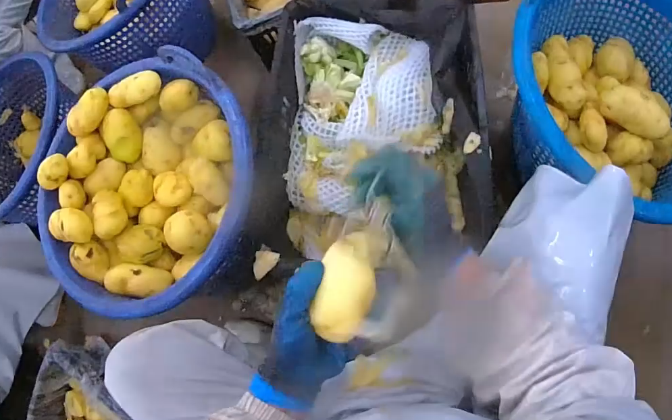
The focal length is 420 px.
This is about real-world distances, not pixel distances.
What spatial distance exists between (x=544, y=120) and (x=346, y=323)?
1.302ft

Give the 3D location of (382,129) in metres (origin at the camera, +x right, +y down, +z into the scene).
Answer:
(0.080, -0.134, 0.693)

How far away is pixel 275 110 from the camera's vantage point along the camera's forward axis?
0.705m

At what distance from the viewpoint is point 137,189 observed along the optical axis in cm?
66.3

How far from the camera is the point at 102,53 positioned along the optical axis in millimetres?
797

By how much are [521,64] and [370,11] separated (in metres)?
0.257

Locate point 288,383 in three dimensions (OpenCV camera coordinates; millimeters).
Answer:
(-42, 171, 380)

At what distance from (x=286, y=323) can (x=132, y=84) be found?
1.652 feet

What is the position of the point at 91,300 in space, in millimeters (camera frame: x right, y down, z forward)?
(-390, 160, 582)

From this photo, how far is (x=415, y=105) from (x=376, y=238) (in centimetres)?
33.8

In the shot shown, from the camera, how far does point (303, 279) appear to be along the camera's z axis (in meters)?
0.391

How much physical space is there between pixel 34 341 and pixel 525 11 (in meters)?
1.465

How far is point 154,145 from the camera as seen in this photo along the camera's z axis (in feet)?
2.247

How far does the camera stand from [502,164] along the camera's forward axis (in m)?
0.837

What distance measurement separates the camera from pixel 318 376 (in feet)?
1.286

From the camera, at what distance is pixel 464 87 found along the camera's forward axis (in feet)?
1.970

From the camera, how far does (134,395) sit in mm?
444

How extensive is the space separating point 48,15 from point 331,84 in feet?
2.634
